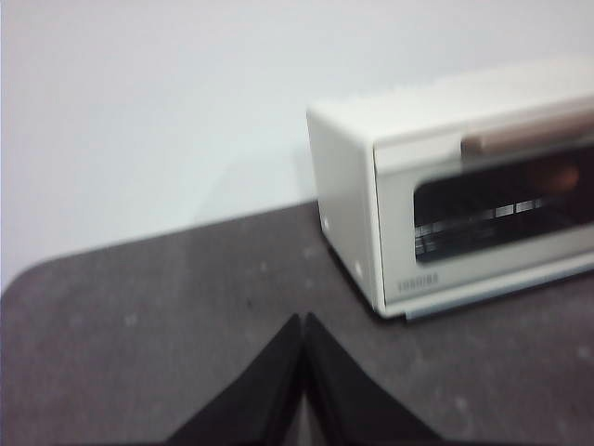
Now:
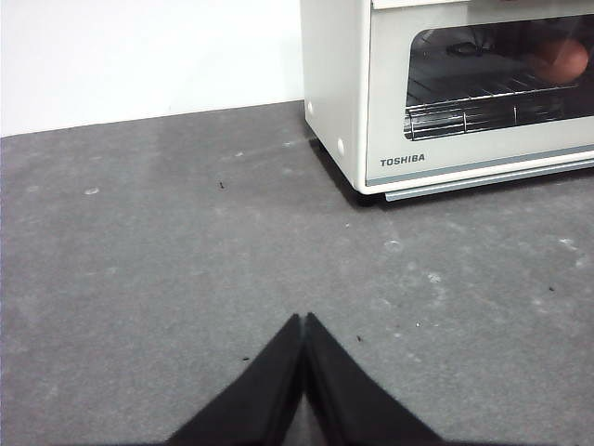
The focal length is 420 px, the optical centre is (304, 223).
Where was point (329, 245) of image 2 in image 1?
hidden
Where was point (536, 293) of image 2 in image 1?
[561, 414]
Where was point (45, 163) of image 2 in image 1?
[85, 289]
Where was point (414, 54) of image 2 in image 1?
[416, 196]
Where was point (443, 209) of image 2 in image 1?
[461, 321]
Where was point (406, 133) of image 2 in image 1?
[417, 258]
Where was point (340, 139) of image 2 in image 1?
[357, 263]
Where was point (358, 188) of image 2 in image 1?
[379, 311]
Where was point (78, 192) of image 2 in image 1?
[118, 321]
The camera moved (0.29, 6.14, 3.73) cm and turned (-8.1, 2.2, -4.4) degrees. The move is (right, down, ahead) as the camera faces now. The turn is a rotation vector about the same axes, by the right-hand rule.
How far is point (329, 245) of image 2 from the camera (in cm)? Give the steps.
Match in image 1: hidden, so can't triangulate
Depth: about 36.1 cm
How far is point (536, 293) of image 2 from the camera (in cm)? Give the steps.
Match in image 1: (561, 414)
Lens distortion: small
With the camera's turn undone = (561, 414) rotated by (8.1, -2.2, 4.4) degrees = (514, 360)
Shift in y = 360 - 293 = 67 px
Pixels from centre = 360 - 223 = 137 px
Depth = (focal length * move down - pixels from centre * move ahead) / shift = (420 * 6.14 - 137 * 3.73) / 67 = (2578.8 - 511.01) / 67 = 2067.79 / 67 = 30.9 cm
